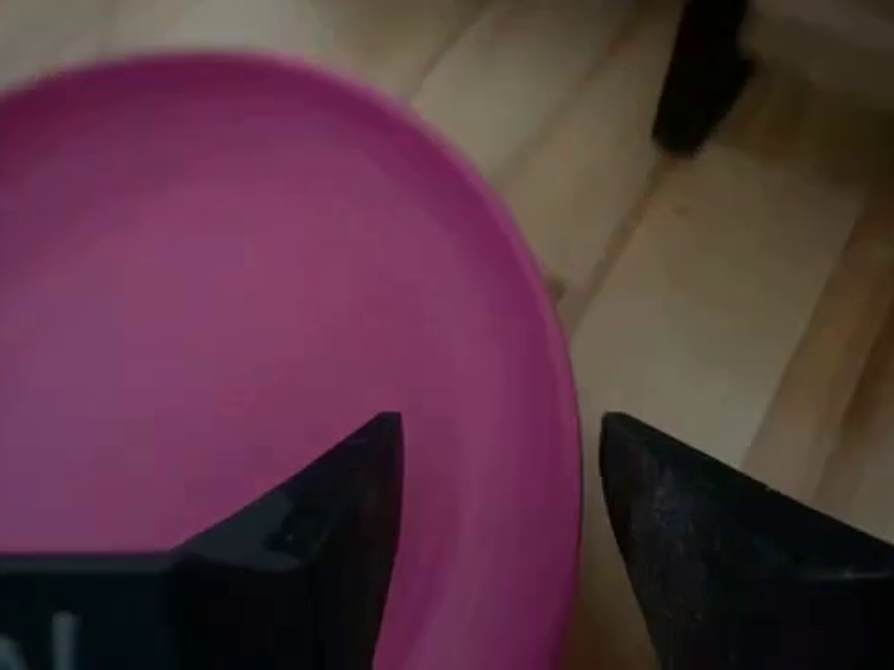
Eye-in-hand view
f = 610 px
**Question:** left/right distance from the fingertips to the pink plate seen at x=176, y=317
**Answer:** Relative to the jaws, the side-to-side position of the pink plate seen at x=176, y=317 is 7.7 centimetres to the left.

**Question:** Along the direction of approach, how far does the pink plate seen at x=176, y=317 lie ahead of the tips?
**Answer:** In the pointing direction, the distance still to close between the jaws and the pink plate seen at x=176, y=317 is 4.0 centimetres.

